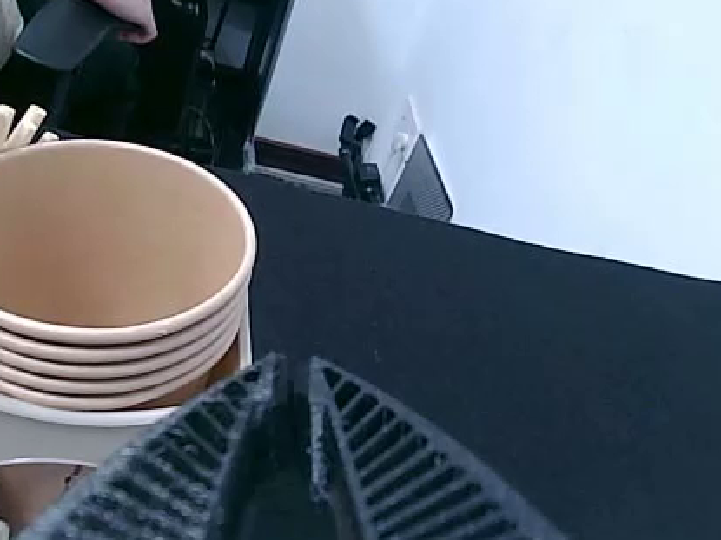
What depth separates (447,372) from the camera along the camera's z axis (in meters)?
0.489

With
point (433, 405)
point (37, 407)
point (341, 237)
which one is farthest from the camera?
point (341, 237)

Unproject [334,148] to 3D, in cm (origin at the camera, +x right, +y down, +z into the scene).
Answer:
(-6.9, -32.1, 206.4)

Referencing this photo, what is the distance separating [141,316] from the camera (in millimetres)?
230

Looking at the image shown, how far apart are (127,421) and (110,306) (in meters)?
0.056

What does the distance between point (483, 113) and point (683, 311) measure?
0.785m

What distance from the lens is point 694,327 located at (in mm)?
608

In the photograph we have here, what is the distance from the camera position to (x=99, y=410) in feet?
0.597

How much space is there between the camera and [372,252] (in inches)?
21.90

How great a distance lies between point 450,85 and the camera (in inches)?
57.94

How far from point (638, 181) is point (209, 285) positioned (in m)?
0.848

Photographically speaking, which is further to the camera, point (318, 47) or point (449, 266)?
point (318, 47)

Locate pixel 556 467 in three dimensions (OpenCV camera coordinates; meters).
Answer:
(0.111, 0.112, 0.456)

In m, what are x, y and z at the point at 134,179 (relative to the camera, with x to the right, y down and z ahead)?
(-0.062, -0.025, 0.214)

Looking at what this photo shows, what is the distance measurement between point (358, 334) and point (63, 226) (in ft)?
0.951

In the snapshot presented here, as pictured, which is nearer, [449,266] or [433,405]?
[433,405]

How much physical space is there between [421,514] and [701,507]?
430 mm

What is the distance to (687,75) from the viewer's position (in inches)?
35.77

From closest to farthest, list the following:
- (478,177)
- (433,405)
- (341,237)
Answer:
(433,405), (341,237), (478,177)

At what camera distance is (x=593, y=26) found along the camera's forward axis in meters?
1.080

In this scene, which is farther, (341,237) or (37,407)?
(341,237)

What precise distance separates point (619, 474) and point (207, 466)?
41.2 cm

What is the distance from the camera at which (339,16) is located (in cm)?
193.0
